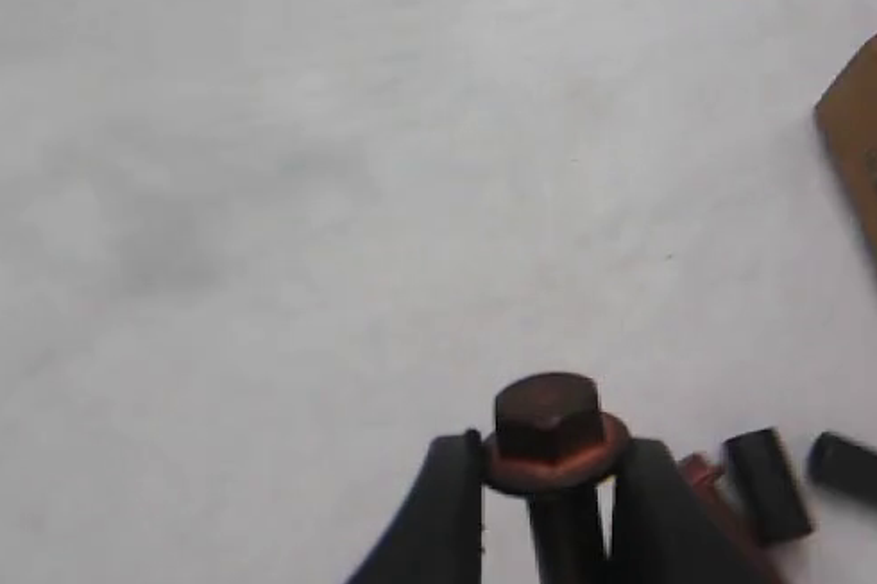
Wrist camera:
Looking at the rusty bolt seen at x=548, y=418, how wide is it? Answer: 1.3 centimeters
